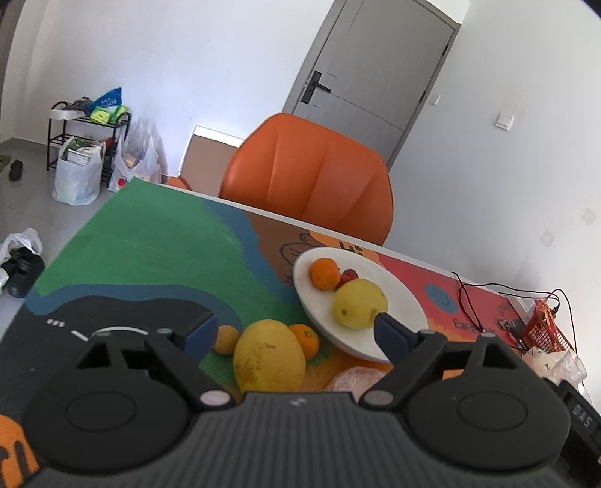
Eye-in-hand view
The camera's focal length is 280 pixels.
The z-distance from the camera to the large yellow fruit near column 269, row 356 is 0.201m.
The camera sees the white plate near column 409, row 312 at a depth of 0.377m.
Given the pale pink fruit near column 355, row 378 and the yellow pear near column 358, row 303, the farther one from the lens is the yellow pear.
